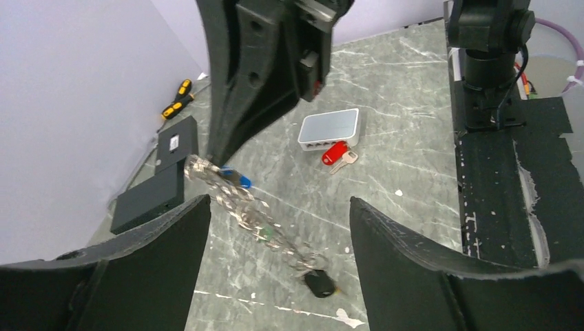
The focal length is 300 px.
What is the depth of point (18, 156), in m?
0.55
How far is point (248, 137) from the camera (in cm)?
22.2
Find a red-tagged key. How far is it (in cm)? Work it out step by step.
Pixel: (333, 154)
Endpoints: (323, 163), (346, 143)
Span in the image = √((346 - 323)² + (163 - 143)²) = 30 px
Real span ≈ 4.9 cm
Depth = focal length · real span / span in the image = 300 · 4.9 / 30 = 49.0 cm
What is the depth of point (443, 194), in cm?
38.3
